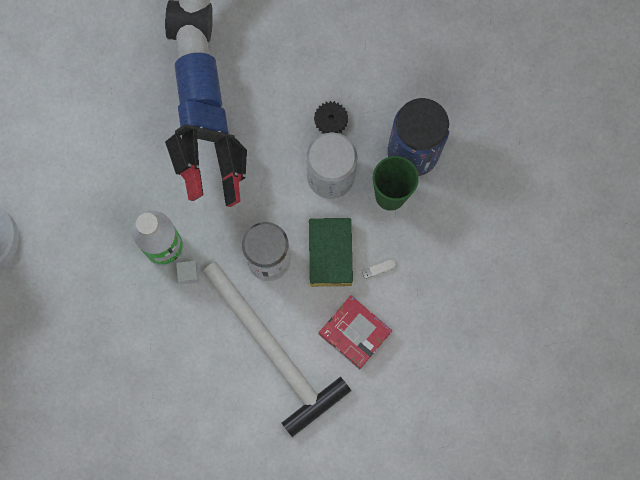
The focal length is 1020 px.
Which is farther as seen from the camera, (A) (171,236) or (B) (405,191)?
(B) (405,191)

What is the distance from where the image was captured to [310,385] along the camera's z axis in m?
1.503

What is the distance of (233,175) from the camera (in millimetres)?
1498

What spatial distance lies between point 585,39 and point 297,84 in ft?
1.528

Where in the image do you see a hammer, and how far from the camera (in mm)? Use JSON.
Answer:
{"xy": [278, 357], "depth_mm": 1501}

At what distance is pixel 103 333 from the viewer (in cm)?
153.2

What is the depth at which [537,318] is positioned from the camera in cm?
153.9

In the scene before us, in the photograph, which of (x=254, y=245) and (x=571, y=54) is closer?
(x=254, y=245)

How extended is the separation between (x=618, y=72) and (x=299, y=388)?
0.709 meters

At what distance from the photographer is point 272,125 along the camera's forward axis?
1.600 meters

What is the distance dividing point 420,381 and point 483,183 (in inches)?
12.66

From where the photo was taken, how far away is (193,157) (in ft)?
4.770

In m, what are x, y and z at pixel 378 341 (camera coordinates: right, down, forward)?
(0.086, 0.149, 1.504)

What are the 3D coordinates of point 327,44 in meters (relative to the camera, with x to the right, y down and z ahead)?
(0.012, -0.311, 1.627)

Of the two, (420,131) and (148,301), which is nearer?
(420,131)

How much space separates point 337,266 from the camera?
1.518m

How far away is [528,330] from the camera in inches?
60.46

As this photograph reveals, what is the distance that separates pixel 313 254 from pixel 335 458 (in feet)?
0.988
